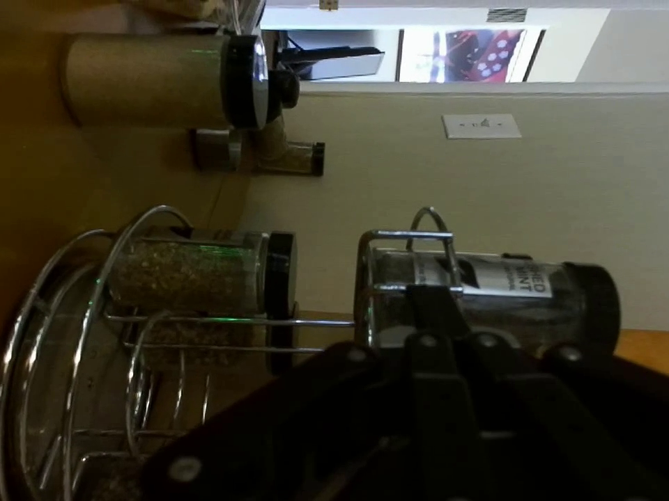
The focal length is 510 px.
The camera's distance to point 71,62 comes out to 235 mm.
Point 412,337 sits 129 mm from the camera.
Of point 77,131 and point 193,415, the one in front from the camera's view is point 77,131.
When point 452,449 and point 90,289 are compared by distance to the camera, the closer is point 452,449.
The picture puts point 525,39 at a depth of 2567 mm.
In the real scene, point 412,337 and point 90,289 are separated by 181 mm, point to point.
